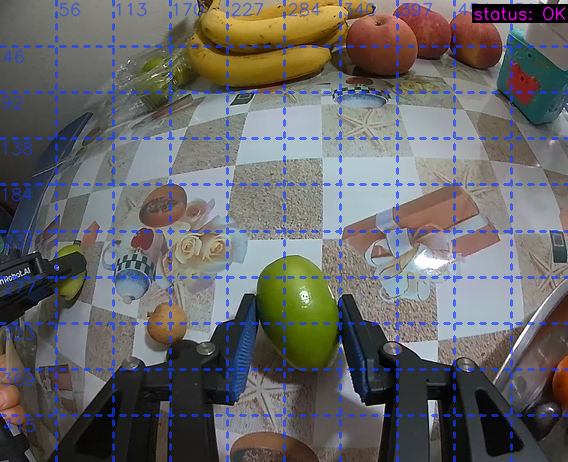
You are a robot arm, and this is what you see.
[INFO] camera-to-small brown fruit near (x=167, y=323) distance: 5.1 in.
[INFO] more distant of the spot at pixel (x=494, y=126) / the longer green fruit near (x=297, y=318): The spot at pixel (x=494, y=126).
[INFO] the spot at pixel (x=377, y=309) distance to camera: 5.0 in.
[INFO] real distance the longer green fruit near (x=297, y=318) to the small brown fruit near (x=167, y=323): 3.2 in.
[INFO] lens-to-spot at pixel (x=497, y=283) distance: 4.4 in.
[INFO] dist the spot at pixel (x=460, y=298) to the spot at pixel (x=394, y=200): 2.9 in.
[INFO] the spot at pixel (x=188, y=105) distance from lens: 10.0 in.
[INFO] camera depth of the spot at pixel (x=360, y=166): 6.5 in.
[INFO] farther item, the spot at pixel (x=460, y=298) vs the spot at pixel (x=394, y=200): The spot at pixel (x=394, y=200).
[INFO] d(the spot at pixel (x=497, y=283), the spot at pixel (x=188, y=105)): 13.1 in.
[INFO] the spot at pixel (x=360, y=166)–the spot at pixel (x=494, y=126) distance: 5.7 in.
